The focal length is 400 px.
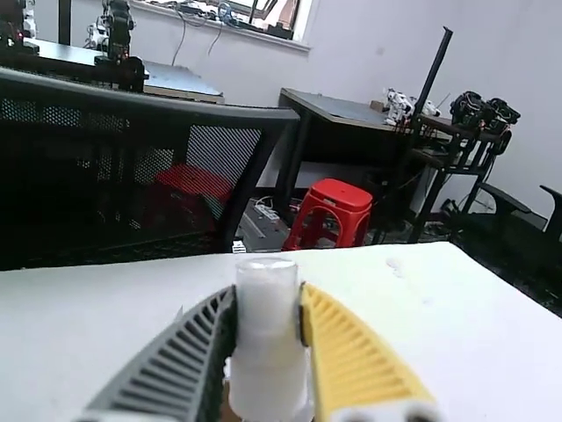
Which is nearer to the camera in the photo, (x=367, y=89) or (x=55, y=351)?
(x=55, y=351)

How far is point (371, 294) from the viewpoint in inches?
18.95

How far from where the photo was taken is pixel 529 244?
1402 mm

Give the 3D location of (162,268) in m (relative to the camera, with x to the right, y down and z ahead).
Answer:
(-0.117, 0.063, 0.418)

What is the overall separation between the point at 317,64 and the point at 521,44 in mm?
1108

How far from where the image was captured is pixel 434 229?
7.001 feet

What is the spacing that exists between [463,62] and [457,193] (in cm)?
81.4

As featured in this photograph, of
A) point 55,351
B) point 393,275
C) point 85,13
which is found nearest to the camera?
point 55,351

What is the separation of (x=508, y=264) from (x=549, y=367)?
1059mm

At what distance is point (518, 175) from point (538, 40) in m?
0.714

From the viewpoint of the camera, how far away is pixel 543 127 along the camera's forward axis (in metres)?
2.071

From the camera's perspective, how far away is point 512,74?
7.187 feet

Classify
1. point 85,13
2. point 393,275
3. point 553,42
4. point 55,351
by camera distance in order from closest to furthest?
point 55,351, point 393,275, point 85,13, point 553,42

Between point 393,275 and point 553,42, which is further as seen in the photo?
point 553,42

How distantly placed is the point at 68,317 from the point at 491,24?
2645 millimetres

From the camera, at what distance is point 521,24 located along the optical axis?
2.152 meters

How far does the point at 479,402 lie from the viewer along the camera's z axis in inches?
15.43

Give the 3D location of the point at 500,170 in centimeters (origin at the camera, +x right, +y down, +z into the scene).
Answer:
(126.7, -21.5, 224.1)

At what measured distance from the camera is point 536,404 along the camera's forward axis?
1.343 ft

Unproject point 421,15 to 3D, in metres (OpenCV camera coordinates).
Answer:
(0.827, -1.089, 2.259)

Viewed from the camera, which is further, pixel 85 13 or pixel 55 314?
pixel 85 13

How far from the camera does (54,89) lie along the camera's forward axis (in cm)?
42.4

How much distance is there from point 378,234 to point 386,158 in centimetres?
53.9
